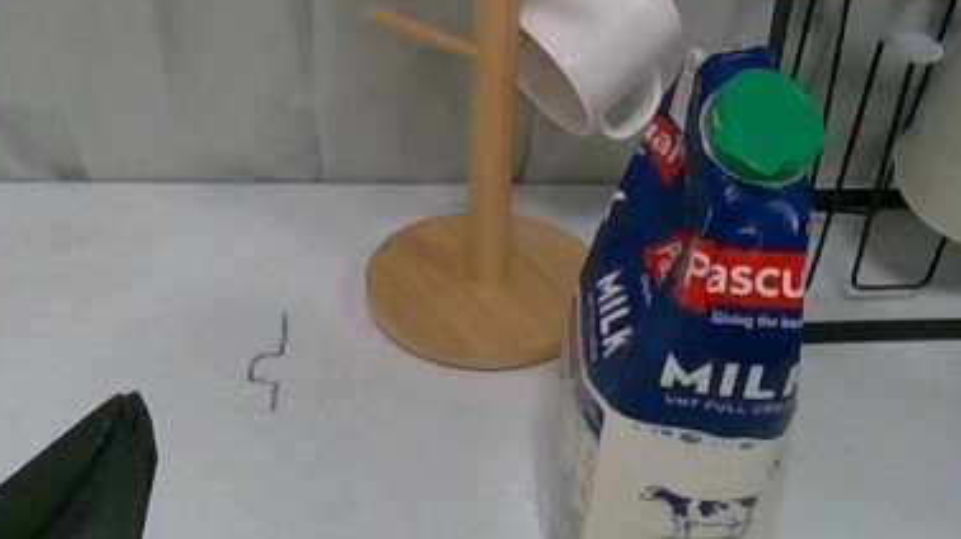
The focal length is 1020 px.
Q1. If a marble started at the milk and rolled straight toward the left edge of the photo, would it cross the photo's centre line?
A1. yes

Q2. Facing the lens head-on, would the milk be off to your left or right?
A2. left

